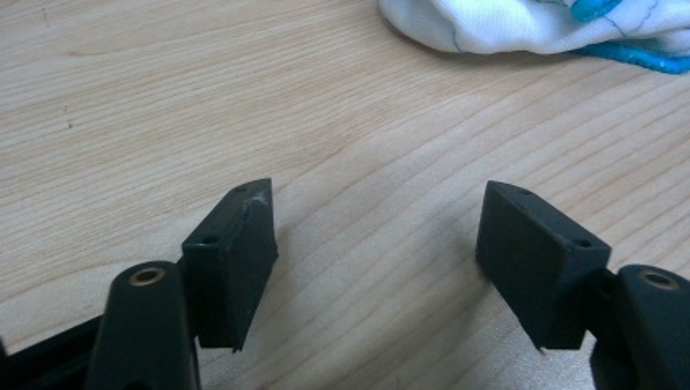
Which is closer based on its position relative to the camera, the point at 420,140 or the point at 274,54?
the point at 420,140

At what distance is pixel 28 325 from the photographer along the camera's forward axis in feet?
0.311

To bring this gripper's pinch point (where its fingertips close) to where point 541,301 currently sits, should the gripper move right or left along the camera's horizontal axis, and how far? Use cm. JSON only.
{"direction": "right", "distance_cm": 2.8}

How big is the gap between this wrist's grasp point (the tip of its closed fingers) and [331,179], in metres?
0.019

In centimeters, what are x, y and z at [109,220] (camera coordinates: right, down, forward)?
(-7.4, 0.8, 11.0)

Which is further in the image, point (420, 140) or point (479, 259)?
point (420, 140)

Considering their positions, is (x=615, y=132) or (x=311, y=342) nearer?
(x=311, y=342)

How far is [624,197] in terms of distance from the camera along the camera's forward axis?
11.5 cm

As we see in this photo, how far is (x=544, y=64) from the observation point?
0.473 ft

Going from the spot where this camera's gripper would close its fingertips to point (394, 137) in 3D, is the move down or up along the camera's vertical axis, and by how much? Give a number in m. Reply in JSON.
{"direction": "up", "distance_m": 0.028}

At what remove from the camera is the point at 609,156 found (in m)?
0.122

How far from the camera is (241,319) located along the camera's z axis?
6.9 cm

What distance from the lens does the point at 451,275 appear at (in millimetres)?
102

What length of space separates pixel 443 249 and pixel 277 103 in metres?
0.080

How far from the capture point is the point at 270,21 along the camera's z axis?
0.156 meters

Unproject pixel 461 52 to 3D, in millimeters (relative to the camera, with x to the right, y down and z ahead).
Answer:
(49, -60, 147)

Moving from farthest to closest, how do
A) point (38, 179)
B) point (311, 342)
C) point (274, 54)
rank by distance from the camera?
point (274, 54), point (38, 179), point (311, 342)

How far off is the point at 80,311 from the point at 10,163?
0.064 m

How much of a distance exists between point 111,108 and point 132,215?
49mm

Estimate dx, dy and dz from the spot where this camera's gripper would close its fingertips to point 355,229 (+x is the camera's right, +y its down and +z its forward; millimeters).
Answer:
(-6, 3, -5)

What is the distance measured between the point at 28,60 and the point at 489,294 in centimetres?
19.5

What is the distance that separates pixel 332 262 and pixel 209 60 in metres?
0.100

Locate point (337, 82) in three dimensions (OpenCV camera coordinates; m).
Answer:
(-0.003, -0.045, 0.139)

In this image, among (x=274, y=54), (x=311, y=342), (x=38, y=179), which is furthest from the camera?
(x=274, y=54)

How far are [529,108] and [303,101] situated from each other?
0.281ft

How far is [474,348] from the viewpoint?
93 millimetres

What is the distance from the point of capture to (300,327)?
3.73 inches
